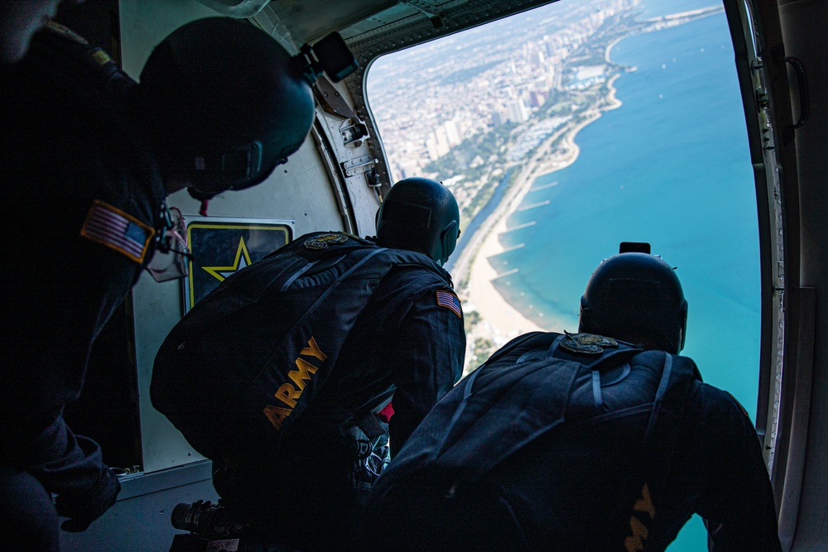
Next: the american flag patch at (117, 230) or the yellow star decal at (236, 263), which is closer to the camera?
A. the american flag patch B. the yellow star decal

A

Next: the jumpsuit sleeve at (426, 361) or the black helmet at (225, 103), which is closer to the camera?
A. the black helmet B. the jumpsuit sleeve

A

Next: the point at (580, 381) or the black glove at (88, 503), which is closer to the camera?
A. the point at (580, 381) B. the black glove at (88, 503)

A

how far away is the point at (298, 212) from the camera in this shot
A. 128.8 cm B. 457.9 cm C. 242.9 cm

C

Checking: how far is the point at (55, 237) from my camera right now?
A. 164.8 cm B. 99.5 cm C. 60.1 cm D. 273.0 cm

B

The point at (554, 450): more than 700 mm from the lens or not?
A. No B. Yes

B

